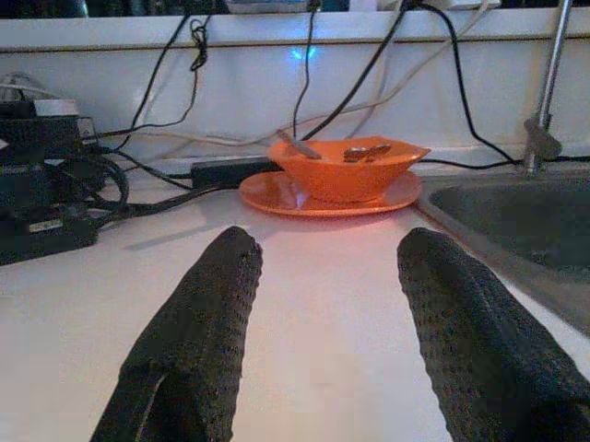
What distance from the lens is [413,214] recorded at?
409mm

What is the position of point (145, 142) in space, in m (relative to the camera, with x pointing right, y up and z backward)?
(-0.238, 0.123, -0.569)

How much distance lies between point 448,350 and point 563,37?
0.637m

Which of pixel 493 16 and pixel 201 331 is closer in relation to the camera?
pixel 201 331

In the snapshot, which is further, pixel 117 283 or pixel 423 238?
pixel 117 283

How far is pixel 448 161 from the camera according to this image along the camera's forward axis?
23.83 inches

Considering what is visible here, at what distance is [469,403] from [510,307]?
0.061 ft

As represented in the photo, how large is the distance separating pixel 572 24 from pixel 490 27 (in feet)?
0.417

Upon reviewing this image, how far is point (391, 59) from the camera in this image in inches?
21.95

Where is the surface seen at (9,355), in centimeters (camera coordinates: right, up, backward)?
(-15.3, -7.1, -19.4)

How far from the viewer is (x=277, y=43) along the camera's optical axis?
54.5cm

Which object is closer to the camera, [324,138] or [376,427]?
[376,427]

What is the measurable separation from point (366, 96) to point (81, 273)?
45.5 cm

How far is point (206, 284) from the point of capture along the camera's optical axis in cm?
7.4

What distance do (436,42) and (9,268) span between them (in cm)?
59.3

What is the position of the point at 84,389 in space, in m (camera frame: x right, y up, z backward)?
(-0.099, -0.078, -0.170)

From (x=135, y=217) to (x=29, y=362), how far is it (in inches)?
9.63

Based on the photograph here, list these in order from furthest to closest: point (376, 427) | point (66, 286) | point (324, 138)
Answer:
point (324, 138)
point (66, 286)
point (376, 427)

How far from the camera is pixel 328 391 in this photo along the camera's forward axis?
0.162 m

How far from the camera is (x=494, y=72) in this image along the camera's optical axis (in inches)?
23.01

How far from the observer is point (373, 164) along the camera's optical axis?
1.227 feet

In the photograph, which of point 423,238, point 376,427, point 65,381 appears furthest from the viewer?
point 65,381

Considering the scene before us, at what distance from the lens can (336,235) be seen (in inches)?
13.77
